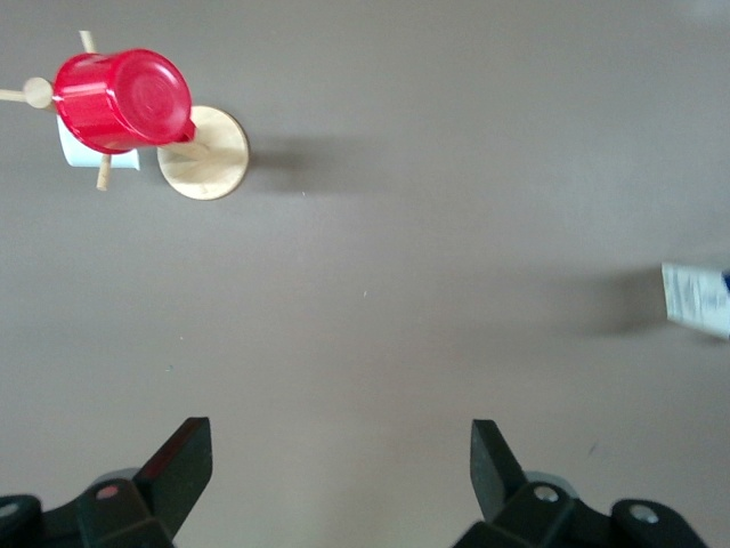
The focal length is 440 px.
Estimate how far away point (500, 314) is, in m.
0.610
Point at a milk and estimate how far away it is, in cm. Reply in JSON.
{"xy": [698, 297], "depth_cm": 52.4}
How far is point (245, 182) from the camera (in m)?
0.608
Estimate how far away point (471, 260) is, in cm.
60.4
